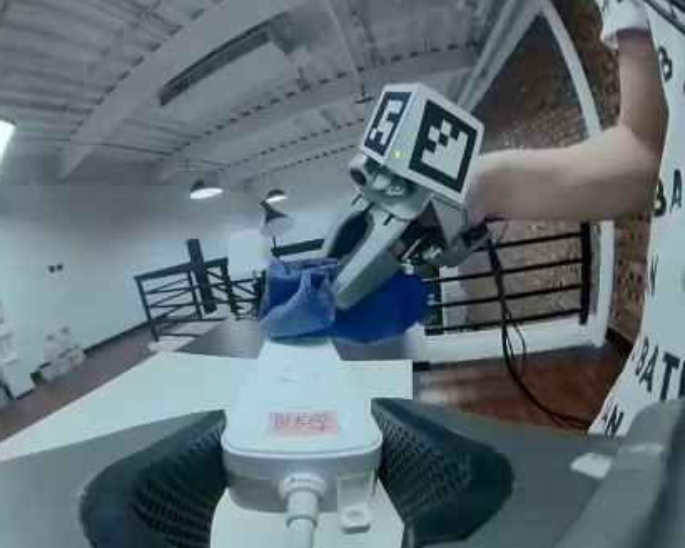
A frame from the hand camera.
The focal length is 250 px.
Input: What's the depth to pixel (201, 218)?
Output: 498.2 centimeters.
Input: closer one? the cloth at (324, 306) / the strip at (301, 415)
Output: The strip.
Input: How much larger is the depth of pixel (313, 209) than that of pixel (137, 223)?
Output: 188.4 centimeters.
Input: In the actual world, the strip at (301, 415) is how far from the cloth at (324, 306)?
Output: 10.5 centimeters.
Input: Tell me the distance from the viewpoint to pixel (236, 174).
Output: 509.1 centimeters.
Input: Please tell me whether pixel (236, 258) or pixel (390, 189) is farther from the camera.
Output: Pixel (236, 258).
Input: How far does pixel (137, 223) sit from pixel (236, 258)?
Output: 410.4 centimeters.
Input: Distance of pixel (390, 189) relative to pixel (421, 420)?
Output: 17.0 centimeters.
